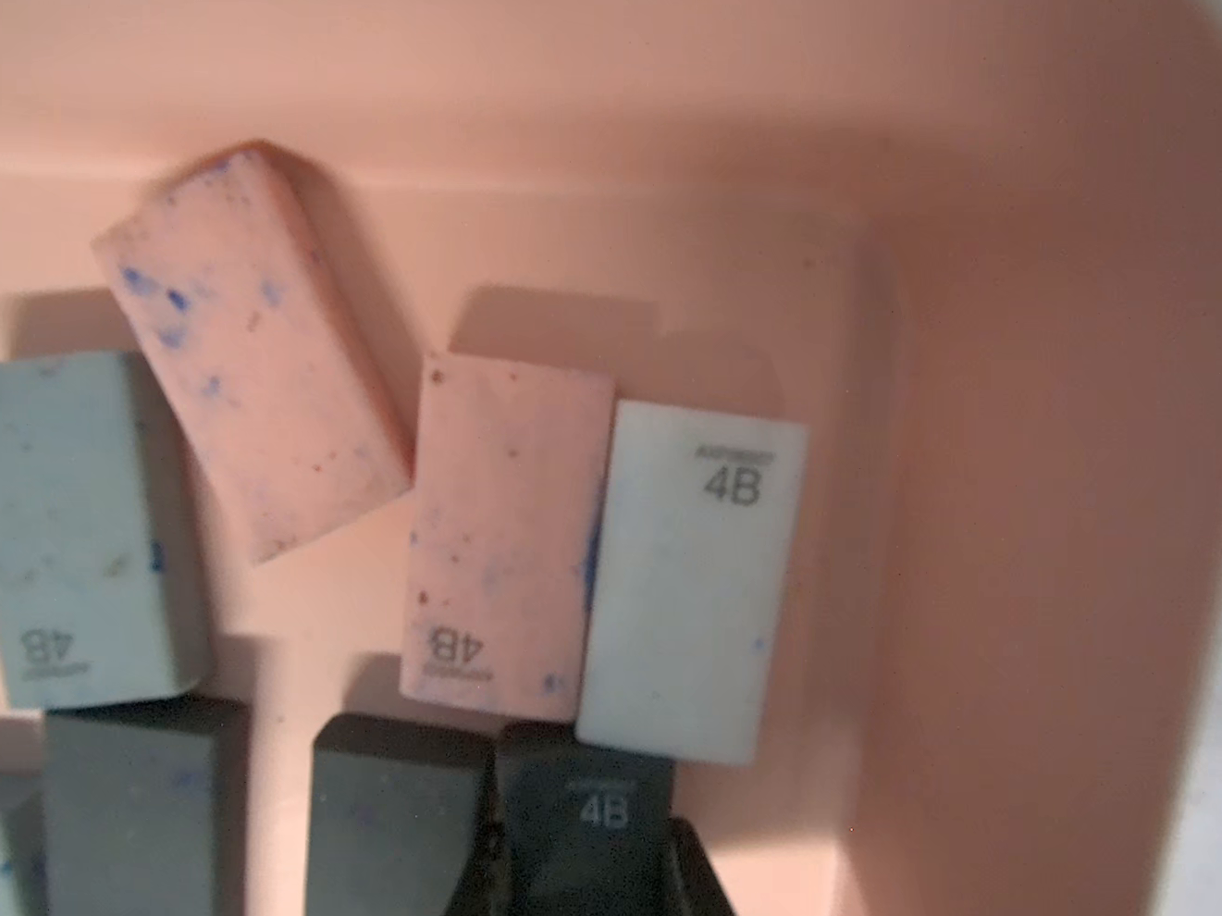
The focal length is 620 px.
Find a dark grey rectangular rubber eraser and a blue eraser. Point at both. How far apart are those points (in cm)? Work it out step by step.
Dark grey rectangular rubber eraser: at (148, 785), depth: about 8.7 cm
Blue eraser: at (67, 438), depth: about 8.5 cm
Offset in the image plane: about 4.6 cm
Depth offset = 8.7 - 8.5 = 0.2 cm
Distance = sqrt(offset in the image plane^2 + depth offset^2) = sqrt(4.6^2 + 0.2^2) = 4.6 cm
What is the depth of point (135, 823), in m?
0.088
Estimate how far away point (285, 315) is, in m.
0.080
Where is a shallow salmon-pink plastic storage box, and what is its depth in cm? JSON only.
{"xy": [857, 226], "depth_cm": 8.8}
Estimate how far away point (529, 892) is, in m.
0.080
